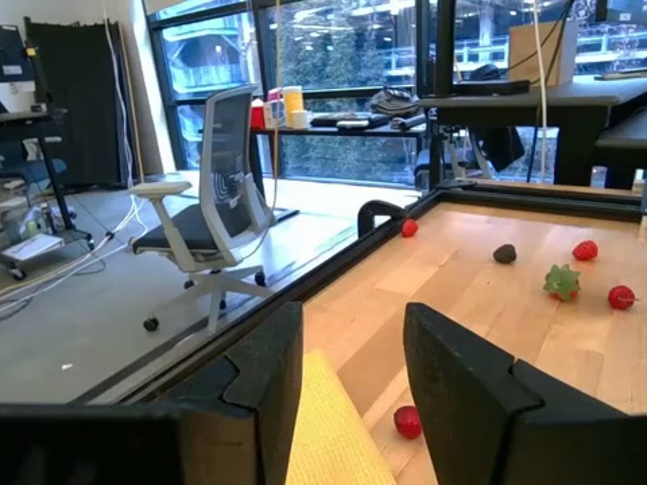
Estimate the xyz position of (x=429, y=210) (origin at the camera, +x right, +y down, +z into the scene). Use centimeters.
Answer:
(18.7, -5.6, 77.5)

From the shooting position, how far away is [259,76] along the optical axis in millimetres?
4061

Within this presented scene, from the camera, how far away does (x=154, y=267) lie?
277.7cm

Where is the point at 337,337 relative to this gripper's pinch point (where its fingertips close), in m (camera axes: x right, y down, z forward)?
(0.006, 0.076, 0.328)

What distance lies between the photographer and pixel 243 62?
417.1 cm

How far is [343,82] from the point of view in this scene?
3.805 meters

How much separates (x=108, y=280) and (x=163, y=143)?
2.246 metres

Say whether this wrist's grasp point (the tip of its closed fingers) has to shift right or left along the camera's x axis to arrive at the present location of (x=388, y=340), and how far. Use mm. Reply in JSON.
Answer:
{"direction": "right", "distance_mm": 56}

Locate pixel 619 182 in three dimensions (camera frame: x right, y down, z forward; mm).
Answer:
(667, -135, 984)

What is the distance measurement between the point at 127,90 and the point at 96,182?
924 millimetres

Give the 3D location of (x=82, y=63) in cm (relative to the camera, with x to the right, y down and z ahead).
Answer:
(-211.9, -157.3, 377.9)

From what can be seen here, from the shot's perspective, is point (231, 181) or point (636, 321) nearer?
point (636, 321)

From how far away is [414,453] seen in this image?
30.0cm

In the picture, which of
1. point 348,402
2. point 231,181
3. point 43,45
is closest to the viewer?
point 348,402

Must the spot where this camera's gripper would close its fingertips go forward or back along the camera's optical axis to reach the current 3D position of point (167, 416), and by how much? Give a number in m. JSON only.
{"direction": "back", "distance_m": 0.074}

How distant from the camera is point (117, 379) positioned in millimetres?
1752

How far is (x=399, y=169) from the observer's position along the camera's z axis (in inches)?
147.52

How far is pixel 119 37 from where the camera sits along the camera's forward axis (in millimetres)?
4017

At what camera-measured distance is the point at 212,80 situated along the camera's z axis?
4343mm

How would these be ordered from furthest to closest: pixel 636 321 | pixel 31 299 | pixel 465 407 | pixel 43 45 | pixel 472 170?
pixel 43 45
pixel 472 170
pixel 31 299
pixel 636 321
pixel 465 407

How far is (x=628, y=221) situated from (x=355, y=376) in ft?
1.755

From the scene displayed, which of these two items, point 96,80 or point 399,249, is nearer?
point 399,249

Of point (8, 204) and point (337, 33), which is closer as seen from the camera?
point (8, 204)

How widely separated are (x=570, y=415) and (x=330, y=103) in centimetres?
398.6

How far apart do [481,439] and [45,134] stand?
3.603 metres

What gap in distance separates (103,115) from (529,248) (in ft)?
13.726

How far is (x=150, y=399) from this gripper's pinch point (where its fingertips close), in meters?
0.311
